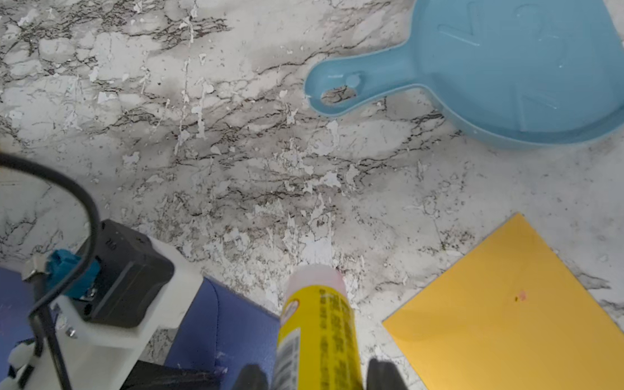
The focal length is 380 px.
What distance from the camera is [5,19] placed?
346mm

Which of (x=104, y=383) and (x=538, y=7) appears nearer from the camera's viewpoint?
(x=104, y=383)

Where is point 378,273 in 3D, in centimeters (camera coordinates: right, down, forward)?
(4.4, 4.8, 25.3)

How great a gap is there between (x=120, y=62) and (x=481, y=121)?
0.290 meters

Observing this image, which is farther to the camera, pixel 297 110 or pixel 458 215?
pixel 297 110

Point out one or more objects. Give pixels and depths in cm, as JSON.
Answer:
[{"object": "uncapped glue stick", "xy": [317, 329], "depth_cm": 9.3}]

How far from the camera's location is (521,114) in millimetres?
246

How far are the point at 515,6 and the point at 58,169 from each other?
371 mm

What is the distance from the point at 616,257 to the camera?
22.8 cm

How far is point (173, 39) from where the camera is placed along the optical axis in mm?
307

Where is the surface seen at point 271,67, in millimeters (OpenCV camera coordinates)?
(-31, -93, 287)

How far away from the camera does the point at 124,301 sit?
0.491 ft

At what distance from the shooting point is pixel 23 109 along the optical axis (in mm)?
328

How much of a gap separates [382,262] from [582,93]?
16.4 cm

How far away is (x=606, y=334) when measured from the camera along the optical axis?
22.4cm

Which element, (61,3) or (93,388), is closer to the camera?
(93,388)

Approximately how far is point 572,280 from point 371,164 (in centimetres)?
13.7

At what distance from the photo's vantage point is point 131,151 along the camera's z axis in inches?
11.85
